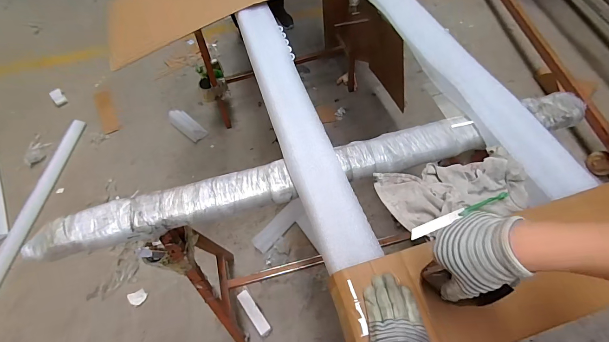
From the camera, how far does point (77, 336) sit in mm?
1320

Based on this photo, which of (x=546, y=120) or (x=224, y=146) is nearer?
(x=546, y=120)

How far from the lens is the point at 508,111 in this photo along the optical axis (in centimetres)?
68.2

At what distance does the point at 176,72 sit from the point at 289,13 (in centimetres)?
93.8

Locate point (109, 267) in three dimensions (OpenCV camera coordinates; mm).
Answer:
(-893, 444, 1454)

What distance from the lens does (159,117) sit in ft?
6.318

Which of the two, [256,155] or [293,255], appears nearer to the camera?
[293,255]

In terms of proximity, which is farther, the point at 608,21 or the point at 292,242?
the point at 608,21

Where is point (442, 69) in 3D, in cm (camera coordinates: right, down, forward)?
(33.9, -25.0, 77.8)

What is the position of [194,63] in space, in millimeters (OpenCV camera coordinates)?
(-783, -770, 2262)

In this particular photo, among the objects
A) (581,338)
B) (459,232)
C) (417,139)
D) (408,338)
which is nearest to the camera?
(459,232)

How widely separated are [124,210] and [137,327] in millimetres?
958

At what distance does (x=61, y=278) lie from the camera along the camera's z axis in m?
1.413

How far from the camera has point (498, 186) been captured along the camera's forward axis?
1.953ft

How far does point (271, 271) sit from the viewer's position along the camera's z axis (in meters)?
1.236

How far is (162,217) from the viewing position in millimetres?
641

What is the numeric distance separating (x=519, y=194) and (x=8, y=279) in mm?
1982

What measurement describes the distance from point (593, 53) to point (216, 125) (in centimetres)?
252.1

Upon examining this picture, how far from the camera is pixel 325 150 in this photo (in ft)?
2.158

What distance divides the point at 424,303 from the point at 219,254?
0.923m

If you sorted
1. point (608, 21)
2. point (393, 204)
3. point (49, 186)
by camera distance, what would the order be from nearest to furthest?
point (393, 204)
point (49, 186)
point (608, 21)

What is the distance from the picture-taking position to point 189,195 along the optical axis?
66.1 cm

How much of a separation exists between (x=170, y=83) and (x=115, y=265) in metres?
1.173
